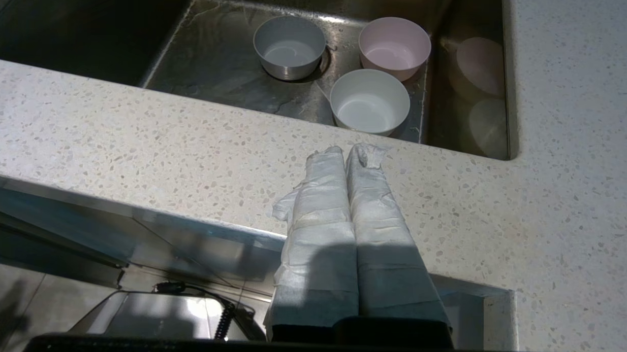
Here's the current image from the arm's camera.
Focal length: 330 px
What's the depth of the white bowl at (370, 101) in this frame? 0.548 m.
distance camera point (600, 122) 0.267 m.
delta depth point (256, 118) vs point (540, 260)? 0.046 m.
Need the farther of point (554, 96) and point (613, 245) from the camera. Point (554, 96).
